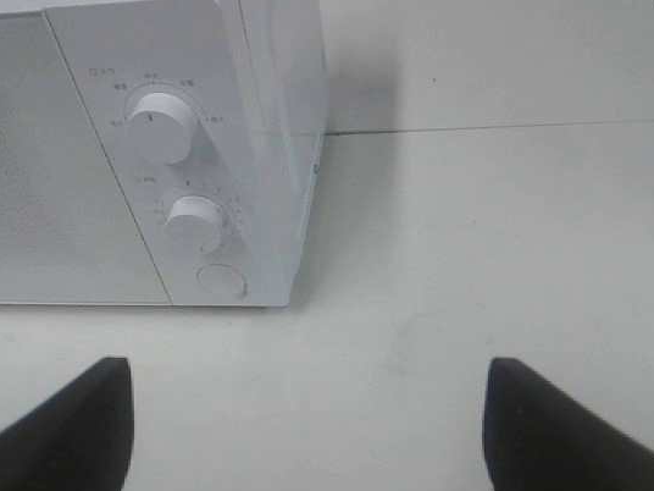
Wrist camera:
If I'm looking through this camera, how far away is point (383, 237) in cm? Just the number.
Answer: 51.9
Tell me the distance from the viewpoint to point (37, 336). (Unit: cm) Just the number.
Answer: 47.9
I want to know how far point (212, 14) is from the camera. (Unit: cm) Just the number.
Answer: 30.3
Guess how far point (400, 286) is from the lens. (Unit: cm) Just the number.
Answer: 47.8
Measure how far point (569, 243) and point (37, 336) are from each other. (Unit: cm) Just the number.
Answer: 42.8
What's the distance to point (60, 363) from the camera position in cm? Just the number.
Answer: 45.7
